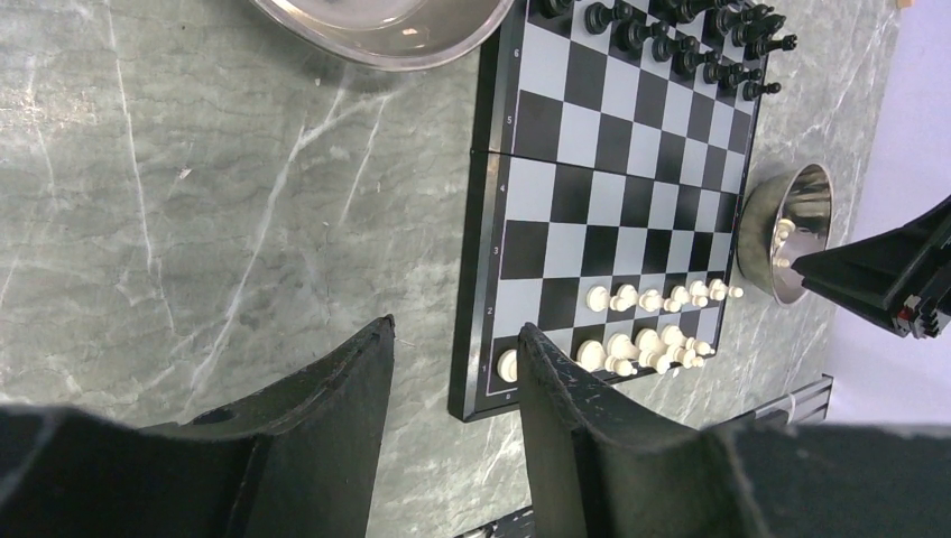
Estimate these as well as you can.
Prompt: Question for the scene: gripper goes 8 cm ahead in its facing direction — is the small round shiny steel bowl at (771, 254) still beyond it? True or false?
Response: True.

Prompt: Is the black-and-white checkered board at (612, 142) beyond where the jaws end up after a 30 cm advance along their pointing direction? True or false?
Response: False.

Prompt: Compared with the jaws, is the small round shiny steel bowl at (771, 254) on the left or the right?
Response: Right.

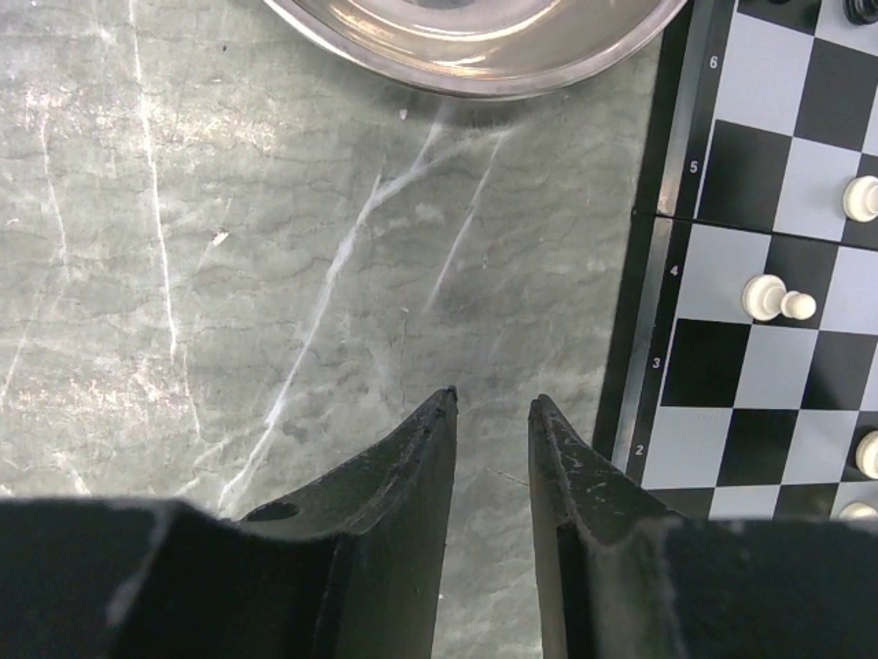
Prompt: Question for the scene: gripper goes 20 cm ahead in its facing direction — is the white pawn at (870, 198) still beyond it? True or false?
Response: False.

Prompt: Compared with the jaws, is the white pawn at (870, 198) on the left or the right?
Response: Right.

